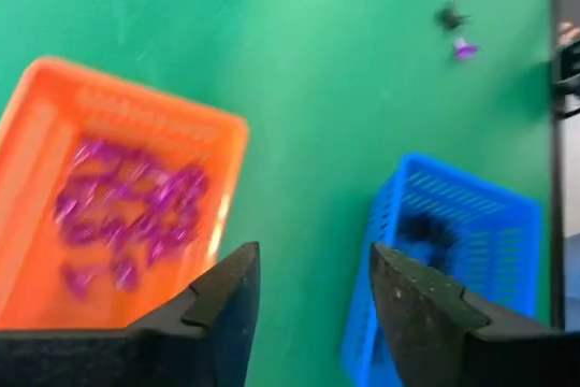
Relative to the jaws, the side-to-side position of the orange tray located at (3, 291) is 16.2 centimeters to the left.
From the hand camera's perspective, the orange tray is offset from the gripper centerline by 5.6 centimeters down.
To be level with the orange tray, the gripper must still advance 6.0 centimeters.
